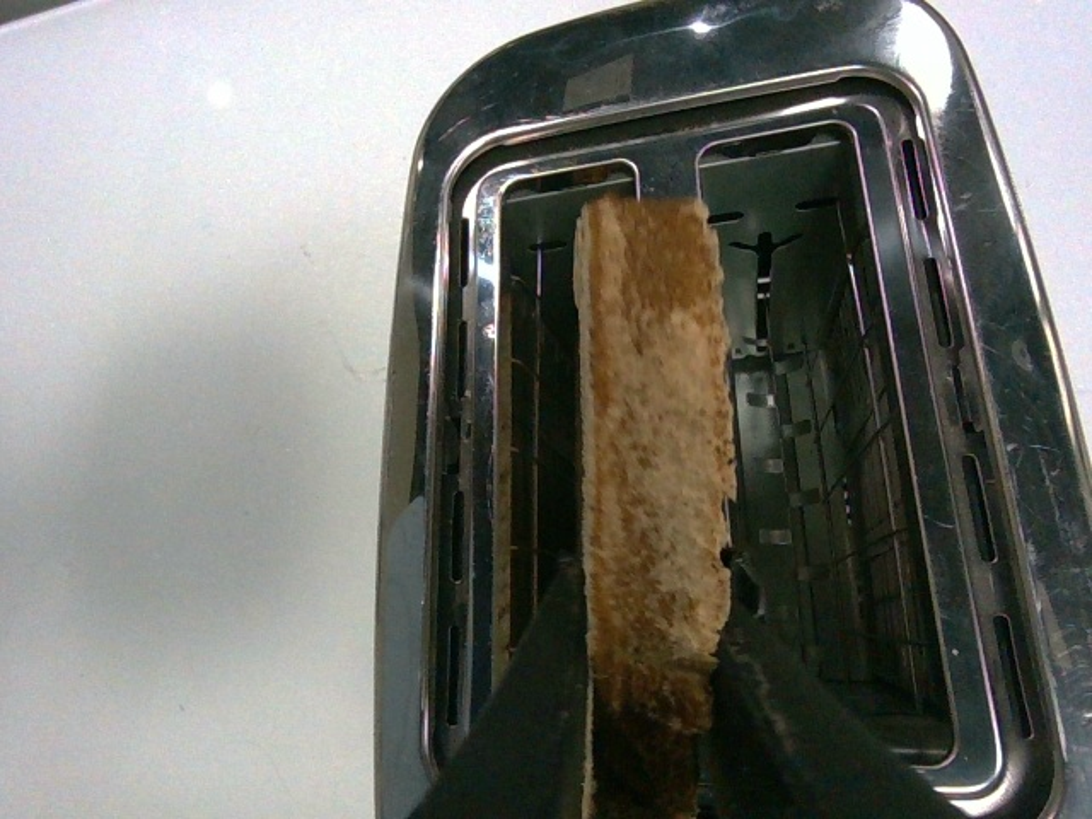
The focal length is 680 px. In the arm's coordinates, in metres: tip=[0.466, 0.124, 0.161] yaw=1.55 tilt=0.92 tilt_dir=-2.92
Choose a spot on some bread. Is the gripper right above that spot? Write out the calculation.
Bread: pixel (649, 393)
Spot straight below the gripper: (601, 569)
Gap right in the picture: about 0.012 m
Gap up in the picture: about 0.018 m
Picture right, in the arm's axes = (cos(yaw), sin(yaw)) = (cos(1.55), sin(1.55)) = (0.021, 1.000)
Picture up, in the arm's axes = (-sin(yaw), cos(yaw)) = (-1.000, 0.021)
Move = gap right * picture right + gap up * picture up = 0.012 * (0.021, 1.000) + 0.018 * (-1.000, 0.021) = (-0.018, 0.012) m
Target = tip + move = (0.466, 0.124) + (-0.018, 0.012) = (0.448, 0.136) m
Distance to move = sqrt((-0.018)^2 + 0.012^2) = 0.022 m
Lined up (within 0.02 m)? 0.022 >= 0.02, so no
